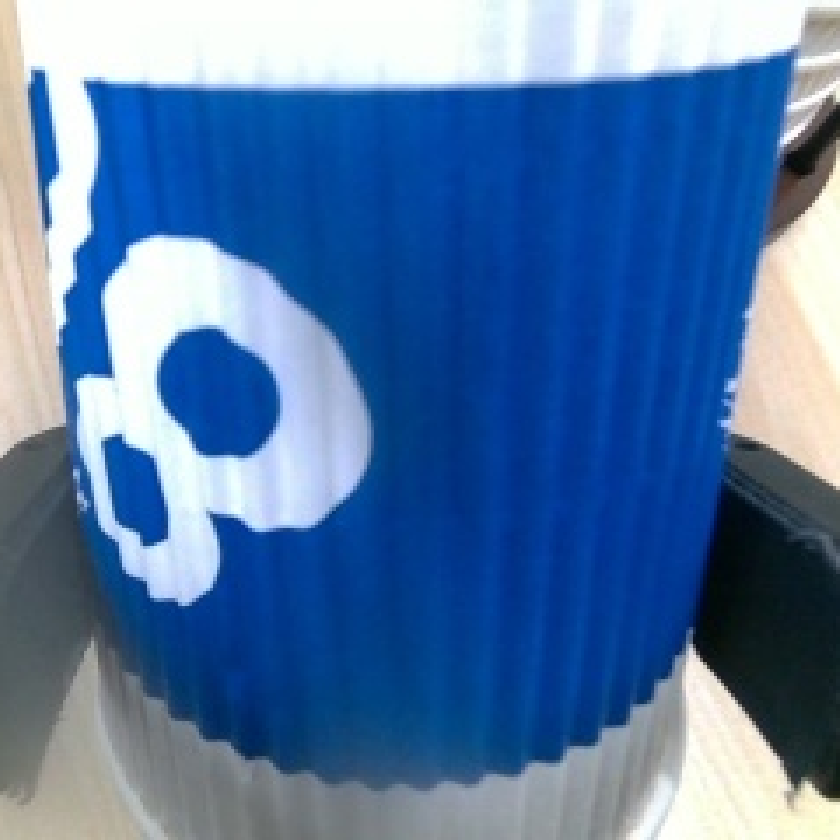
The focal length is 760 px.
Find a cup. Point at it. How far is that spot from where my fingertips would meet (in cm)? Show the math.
Where the fingertips would meet: at (370, 463), depth ≈ 11.2 cm
Cup: at (407, 204), depth ≈ 4.5 cm
Ahead = object depth - fingertip depth = 4.5 - 11.2 = -6.7 cm
Right of the fingertips ≈ -0.3 cm
Down from the fingertips ≈ -1.9 cm
Straight-line distance = √(ahead² + right² + down²) = √((-6.7)² + (-0.3)² + (-1.9)²) = 7.0 cm
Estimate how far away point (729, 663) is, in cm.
8.2
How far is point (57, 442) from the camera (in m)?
0.088
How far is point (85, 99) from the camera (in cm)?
4.9
